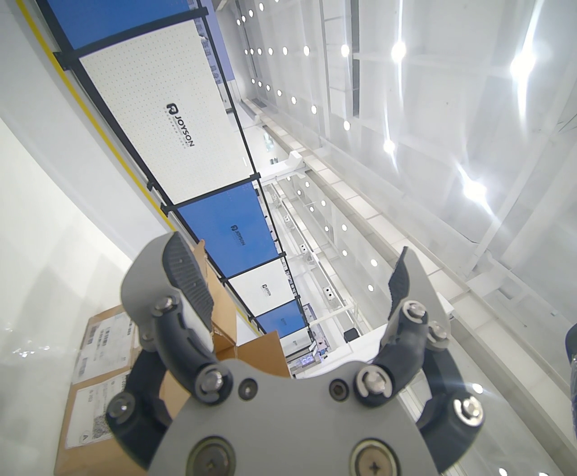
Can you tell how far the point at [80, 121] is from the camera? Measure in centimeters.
about 148.7 centimeters
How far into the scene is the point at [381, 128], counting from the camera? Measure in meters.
about 8.746 meters
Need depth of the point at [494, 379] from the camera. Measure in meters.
about 6.391 meters
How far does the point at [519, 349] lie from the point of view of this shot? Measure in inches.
about 236.9 inches
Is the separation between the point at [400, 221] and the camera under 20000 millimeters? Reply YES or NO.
YES
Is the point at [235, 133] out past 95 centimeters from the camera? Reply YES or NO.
YES
